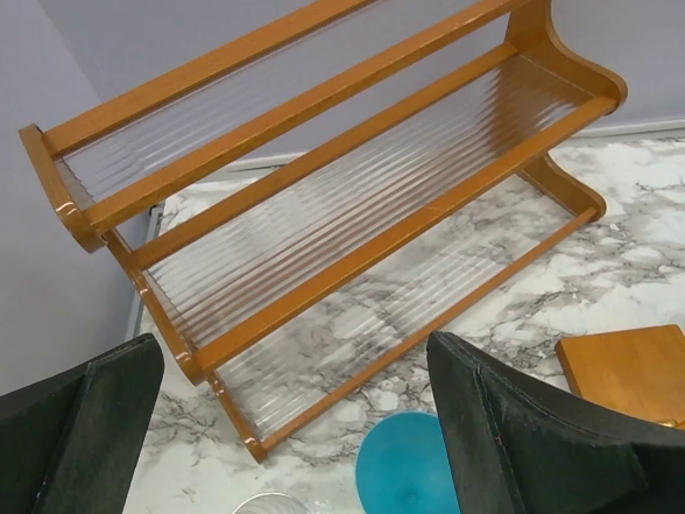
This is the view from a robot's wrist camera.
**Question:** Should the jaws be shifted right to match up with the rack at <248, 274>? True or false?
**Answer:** False

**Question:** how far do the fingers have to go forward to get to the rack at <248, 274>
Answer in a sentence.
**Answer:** In the pointing direction, the distance still to close between the jaws and the rack at <248, 274> is 12.0 in.

